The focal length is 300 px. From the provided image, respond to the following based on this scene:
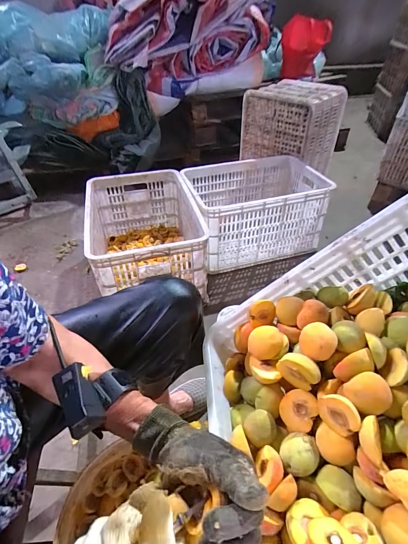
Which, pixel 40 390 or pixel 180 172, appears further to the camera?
pixel 180 172

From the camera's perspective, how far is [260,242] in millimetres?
1112

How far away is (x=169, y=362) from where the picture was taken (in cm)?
48.7

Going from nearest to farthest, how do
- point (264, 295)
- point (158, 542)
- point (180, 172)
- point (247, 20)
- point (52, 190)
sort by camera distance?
point (158, 542) < point (264, 295) < point (180, 172) < point (247, 20) < point (52, 190)

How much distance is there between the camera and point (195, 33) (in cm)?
128.5

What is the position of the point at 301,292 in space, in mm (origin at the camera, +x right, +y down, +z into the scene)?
(164, 34, 496)

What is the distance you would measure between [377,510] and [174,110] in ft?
6.341

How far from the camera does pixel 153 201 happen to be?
1.232 m

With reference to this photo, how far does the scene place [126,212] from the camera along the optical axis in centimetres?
122.7

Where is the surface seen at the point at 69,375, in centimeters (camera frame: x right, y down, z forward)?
(-13.8, 10.7, 30.5)

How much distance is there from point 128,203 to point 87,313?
2.773 feet

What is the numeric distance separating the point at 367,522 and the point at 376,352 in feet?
0.618

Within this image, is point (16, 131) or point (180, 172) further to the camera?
point (16, 131)

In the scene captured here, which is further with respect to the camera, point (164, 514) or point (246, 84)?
point (246, 84)

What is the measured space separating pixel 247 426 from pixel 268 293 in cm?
20.5

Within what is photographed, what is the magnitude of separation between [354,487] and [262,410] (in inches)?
5.28

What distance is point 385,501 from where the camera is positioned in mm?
334

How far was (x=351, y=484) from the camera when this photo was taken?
0.361m

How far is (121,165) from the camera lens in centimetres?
159.6

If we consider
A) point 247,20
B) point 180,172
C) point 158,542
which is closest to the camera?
point 158,542

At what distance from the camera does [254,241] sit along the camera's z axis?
1.101 metres

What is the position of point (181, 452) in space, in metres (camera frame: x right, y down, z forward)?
(-0.021, 0.169, 0.277)

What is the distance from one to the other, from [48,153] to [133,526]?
170.8 centimetres
